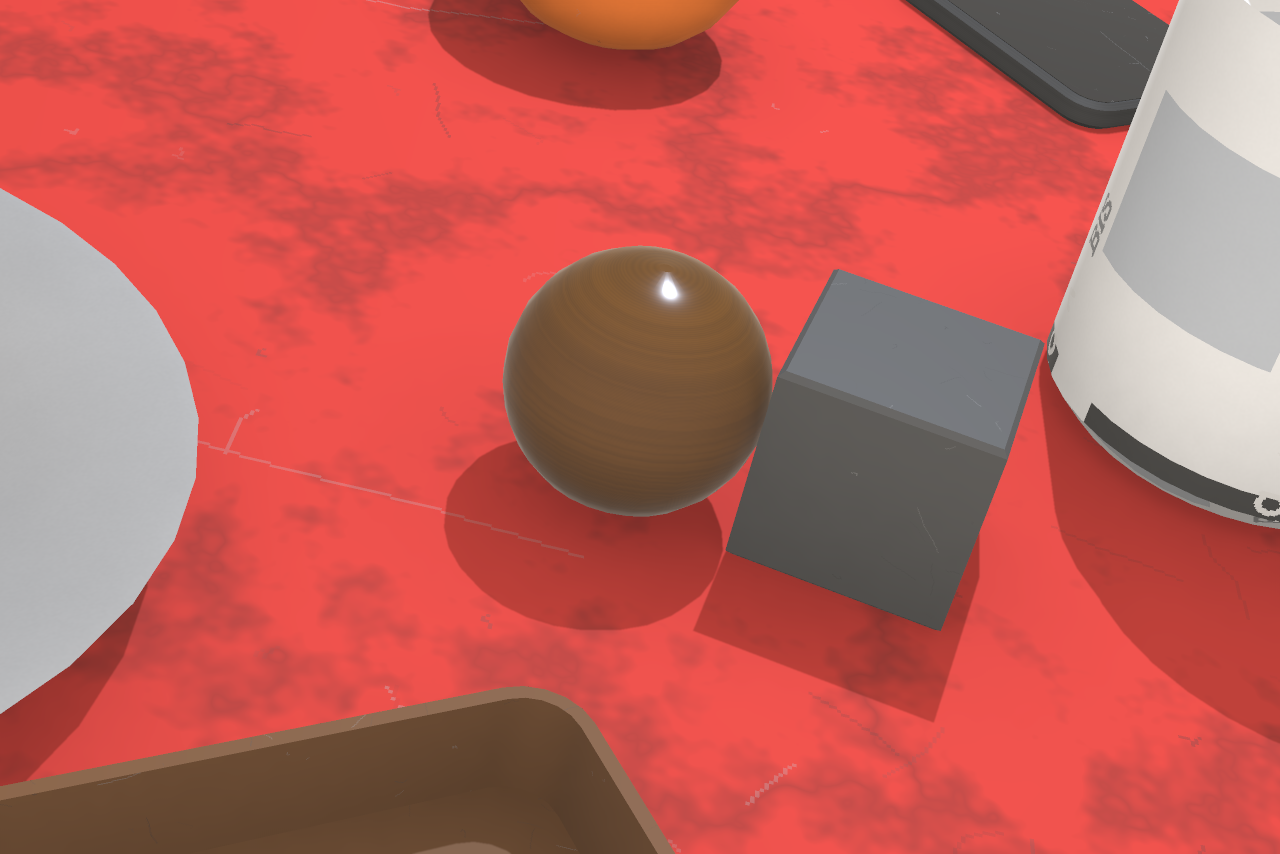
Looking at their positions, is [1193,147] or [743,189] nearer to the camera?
[1193,147]

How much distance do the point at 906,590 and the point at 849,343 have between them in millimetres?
47

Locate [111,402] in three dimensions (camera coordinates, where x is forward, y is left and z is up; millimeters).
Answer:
(364, 93, 4)

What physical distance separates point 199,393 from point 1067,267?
223mm

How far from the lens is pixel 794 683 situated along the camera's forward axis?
1.190ft

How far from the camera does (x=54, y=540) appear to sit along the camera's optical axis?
33.5 cm

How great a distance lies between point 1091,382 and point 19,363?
218 mm

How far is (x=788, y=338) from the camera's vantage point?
45.4 centimetres

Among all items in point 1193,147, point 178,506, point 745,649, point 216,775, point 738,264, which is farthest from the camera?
point 738,264

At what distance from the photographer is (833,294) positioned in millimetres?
388

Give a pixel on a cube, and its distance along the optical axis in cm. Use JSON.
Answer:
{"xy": [884, 447], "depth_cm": 36.4}

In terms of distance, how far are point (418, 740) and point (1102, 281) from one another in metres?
0.20

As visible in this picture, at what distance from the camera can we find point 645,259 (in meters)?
0.37

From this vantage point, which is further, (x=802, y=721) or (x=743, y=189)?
(x=743, y=189)

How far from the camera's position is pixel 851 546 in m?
0.38

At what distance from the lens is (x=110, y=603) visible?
1.045ft

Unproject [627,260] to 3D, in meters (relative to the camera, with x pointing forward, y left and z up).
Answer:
(0.370, 0.002, 0.030)

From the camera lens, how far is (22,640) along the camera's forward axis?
31.1 centimetres
